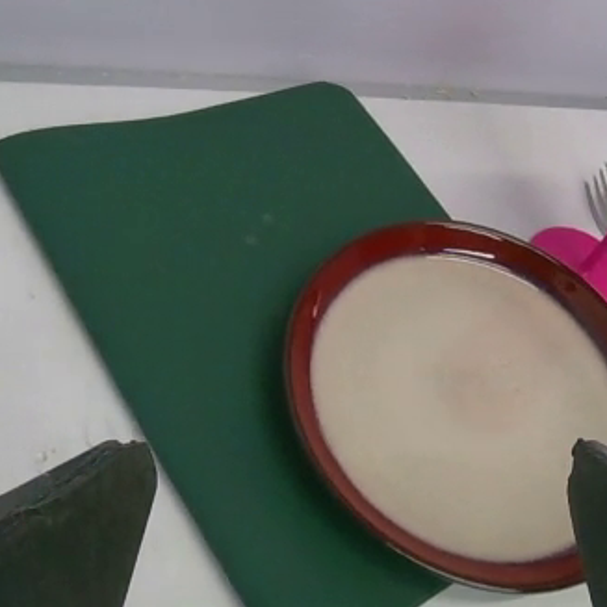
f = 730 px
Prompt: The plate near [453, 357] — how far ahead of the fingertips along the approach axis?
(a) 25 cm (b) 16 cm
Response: b

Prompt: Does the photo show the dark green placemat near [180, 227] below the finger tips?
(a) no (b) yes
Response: a

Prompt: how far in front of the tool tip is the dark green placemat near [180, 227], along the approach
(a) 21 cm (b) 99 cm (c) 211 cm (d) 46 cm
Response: a

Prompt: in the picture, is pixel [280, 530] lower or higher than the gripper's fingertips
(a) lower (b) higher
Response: a

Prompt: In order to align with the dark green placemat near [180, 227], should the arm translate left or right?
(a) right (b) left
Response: b

